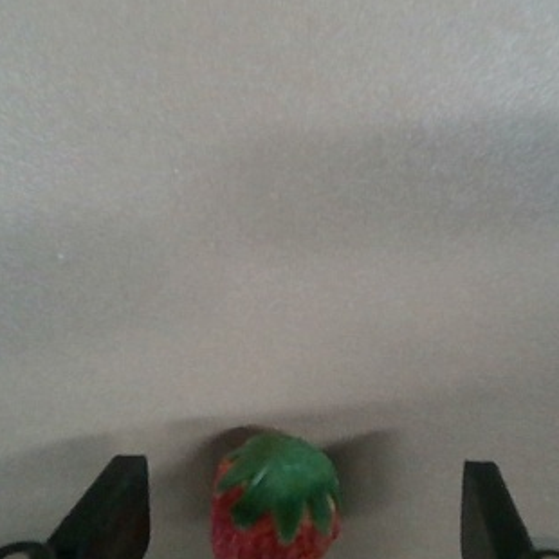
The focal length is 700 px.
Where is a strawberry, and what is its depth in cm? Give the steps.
Location: (276, 485)
Opposite edges: (213, 507), (338, 507)
Size in the image = 338 - 213 = 125 px
True size ~ 2.8 cm
Distance from the camera = focal length * true size / size in the image = 700 * 2.8 / 125 = 15.7 cm
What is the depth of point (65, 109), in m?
0.160
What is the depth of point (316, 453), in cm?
16.6
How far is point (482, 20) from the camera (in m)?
0.172
